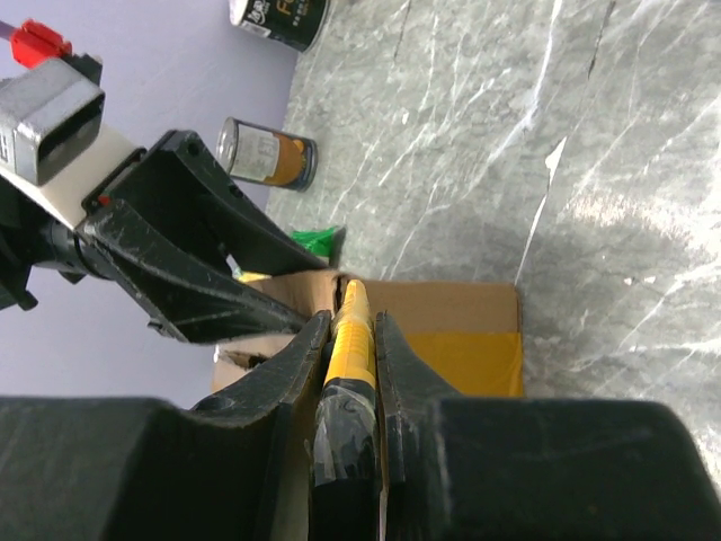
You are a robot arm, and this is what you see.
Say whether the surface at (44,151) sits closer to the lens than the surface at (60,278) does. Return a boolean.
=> True
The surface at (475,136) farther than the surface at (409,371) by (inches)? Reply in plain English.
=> Around 9.7 inches, I think.
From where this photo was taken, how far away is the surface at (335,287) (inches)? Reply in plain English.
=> Looks like 8.9 inches.
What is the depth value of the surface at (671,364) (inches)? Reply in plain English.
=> The surface at (671,364) sits about 8.5 inches away.
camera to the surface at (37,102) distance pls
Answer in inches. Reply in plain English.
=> I'd estimate 7.0 inches.
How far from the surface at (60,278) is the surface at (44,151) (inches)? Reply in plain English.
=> Close to 22.0 inches.
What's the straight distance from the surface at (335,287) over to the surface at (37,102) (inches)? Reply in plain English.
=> Around 5.9 inches.
